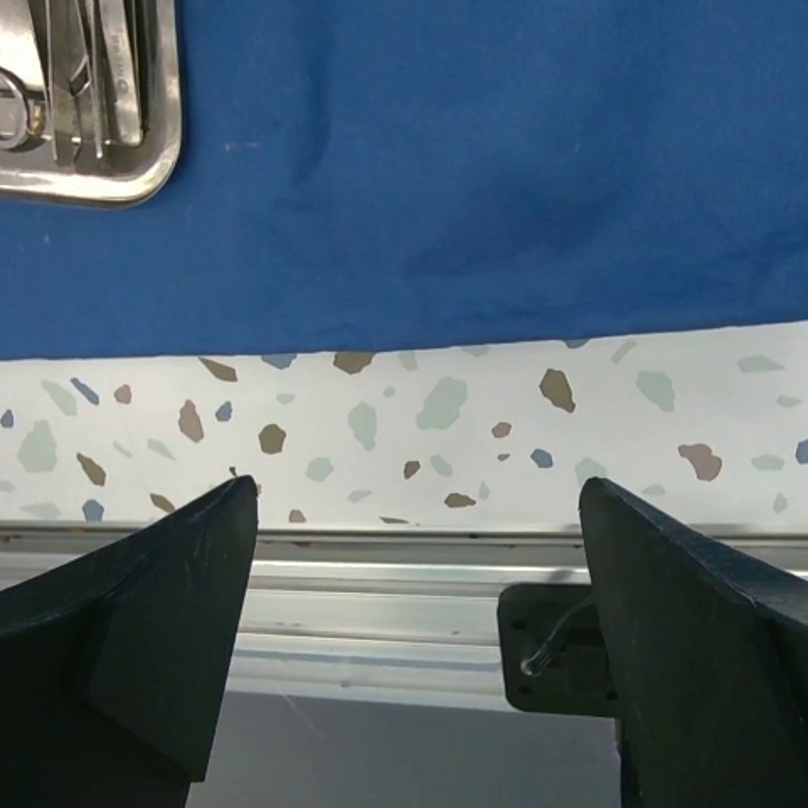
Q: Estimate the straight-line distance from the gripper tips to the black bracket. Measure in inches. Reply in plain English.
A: The Euclidean distance from the gripper fingertips to the black bracket is 7.5 inches.
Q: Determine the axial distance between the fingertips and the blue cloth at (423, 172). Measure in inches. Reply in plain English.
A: The remaining forward travel before the fingers are even with the blue cloth is 4.9 inches.
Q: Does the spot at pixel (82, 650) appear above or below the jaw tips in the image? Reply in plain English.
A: In the image, the spot at pixel (82, 650) is below the jaw tips.
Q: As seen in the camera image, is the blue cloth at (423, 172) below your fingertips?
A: No.
